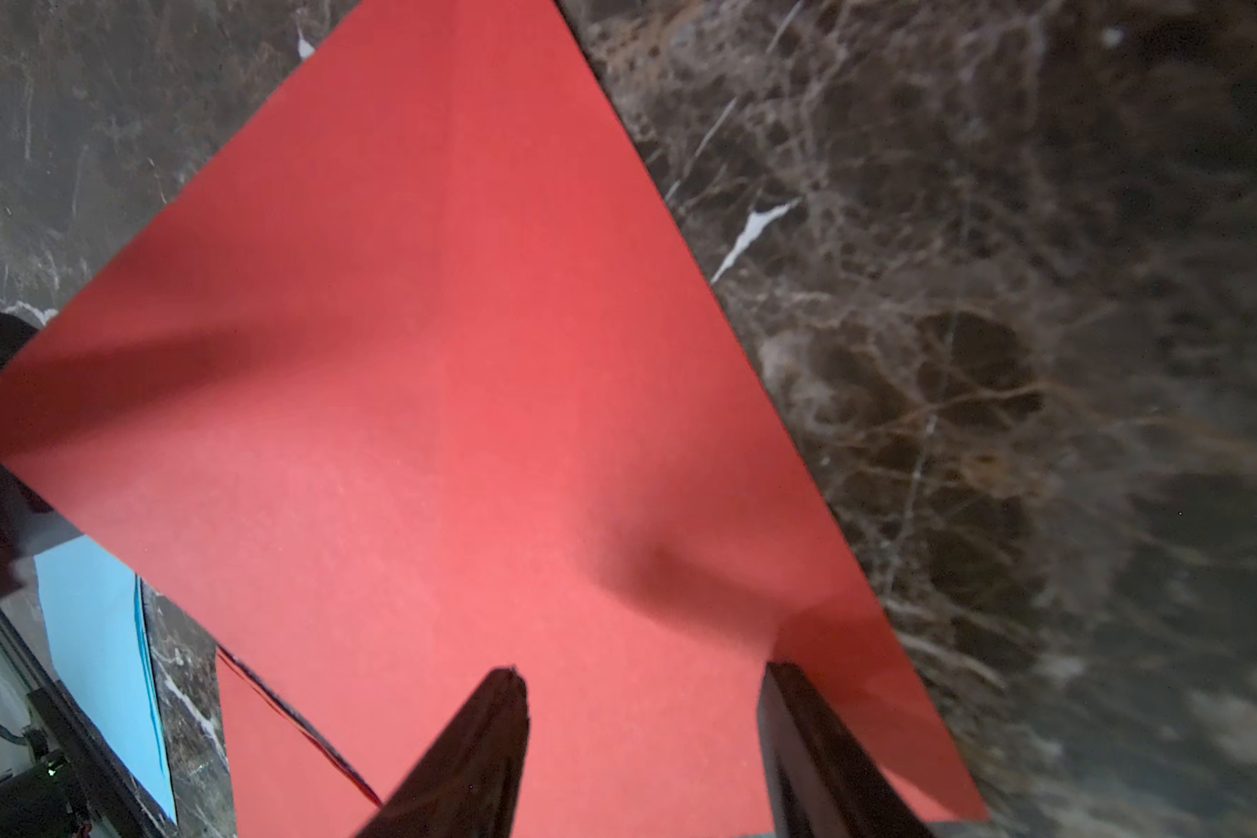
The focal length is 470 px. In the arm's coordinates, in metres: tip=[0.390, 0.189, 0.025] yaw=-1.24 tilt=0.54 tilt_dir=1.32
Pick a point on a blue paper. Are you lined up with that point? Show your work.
Blue paper: pixel (87, 583)
Where the gripper would land: (670, 652)
Offset right in the picture ≈ -0.412 m
Offset up in the picture ≈ -0.088 m, ignoring height (the point only appears above the landing spot because of the viewpoint)
Picture right, in the arm's axes = (cos(yaw), sin(yaw)) = (cos(-1.24), sin(-1.24)) = (0.325, -0.946)
Picture up, in the arm's axes = (-sin(yaw), cos(yaw)) = (0.946, 0.325)
Move = offset right · picture right + offset up · picture up = -0.412 · (0.325, -0.946) + (-0.088) · (0.946, 0.325) = (-0.217, 0.361) m
Goal = tip + move = (0.390, 0.189) + (-0.217, 0.361) = (0.173, 0.550) m
Length of the move = √((-0.217)² + 0.361²) = 0.421 m
Lined up (within 0.02 m)? 0.421 ≥ 0.02, so no
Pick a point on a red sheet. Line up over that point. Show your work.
Red sheet: pixel (398, 407)
Where the gripper would land: (670, 652)
Offset right in the picture ≈ -0.079 m
Offset up in the picture ≈ 0.047 m
Picture right, in the arm's axes = (cos(yaw), sin(yaw)) = (cos(-1.24), sin(-1.24)) = (0.325, -0.946)
Picture up, in the arm's axes = (-sin(yaw), cos(yaw)) = (0.946, 0.325)
Move = offset right · picture right + offset up · picture up = -0.079 · (0.325, -0.946) + 0.047 · (0.946, 0.325) = (0.019, 0.090) m
Goal = tip + move = (0.390, 0.189) + (0.019, 0.090) = (0.409, 0.279) m
Length of the move = √(0.019² + 0.090²) = 0.092 m
Already lined up (within 0.02 m)? 0.092 ≥ 0.02, so no
